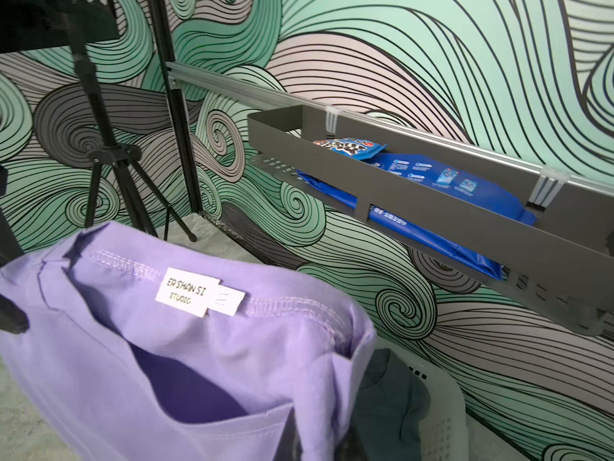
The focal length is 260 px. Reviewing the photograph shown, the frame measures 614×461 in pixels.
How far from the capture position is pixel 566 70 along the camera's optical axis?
0.263 meters

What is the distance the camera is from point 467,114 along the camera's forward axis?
33.1 cm

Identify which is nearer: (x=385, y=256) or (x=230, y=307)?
(x=230, y=307)

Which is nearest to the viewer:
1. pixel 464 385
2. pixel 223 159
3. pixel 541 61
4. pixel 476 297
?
pixel 541 61

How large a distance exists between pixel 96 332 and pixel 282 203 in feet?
1.617

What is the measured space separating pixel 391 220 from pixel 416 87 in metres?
0.203

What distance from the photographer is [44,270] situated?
0.600 feet

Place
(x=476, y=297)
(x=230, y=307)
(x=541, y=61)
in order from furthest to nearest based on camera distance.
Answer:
1. (x=476, y=297)
2. (x=541, y=61)
3. (x=230, y=307)

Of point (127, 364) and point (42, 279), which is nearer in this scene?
point (127, 364)

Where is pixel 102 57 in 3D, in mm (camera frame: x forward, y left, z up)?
(568, 441, 347)

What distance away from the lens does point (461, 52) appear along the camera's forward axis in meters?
0.313

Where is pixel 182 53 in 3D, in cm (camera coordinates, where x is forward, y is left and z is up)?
(63.8, 30.3, 40.3)

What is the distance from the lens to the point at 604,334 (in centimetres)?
33.7

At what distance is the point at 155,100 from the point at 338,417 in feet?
2.677

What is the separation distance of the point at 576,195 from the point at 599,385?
0.296 m

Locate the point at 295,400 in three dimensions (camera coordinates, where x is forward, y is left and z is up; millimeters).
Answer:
(82, 3, -50)

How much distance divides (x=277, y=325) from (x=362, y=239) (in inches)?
16.54

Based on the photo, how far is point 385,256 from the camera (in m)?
0.510

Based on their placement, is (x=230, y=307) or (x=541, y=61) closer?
(x=230, y=307)

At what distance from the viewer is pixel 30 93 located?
0.521 metres

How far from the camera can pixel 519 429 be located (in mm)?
457

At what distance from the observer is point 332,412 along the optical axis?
78 mm

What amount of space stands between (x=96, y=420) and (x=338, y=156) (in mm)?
281
